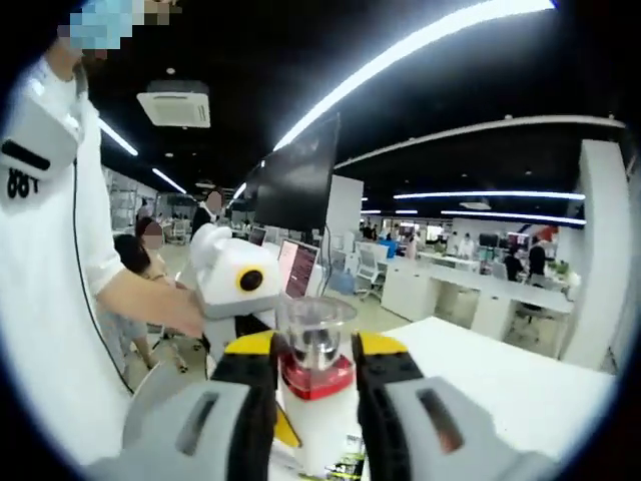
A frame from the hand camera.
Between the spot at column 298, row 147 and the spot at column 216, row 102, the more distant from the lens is the spot at column 216, row 102.
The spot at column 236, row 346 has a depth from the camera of 0.09 m.
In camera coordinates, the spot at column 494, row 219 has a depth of 4.20 m.
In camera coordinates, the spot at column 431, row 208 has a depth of 5.02 m.
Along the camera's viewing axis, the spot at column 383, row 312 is 2.96 m out.
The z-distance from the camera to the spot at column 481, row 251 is 4.19 m.
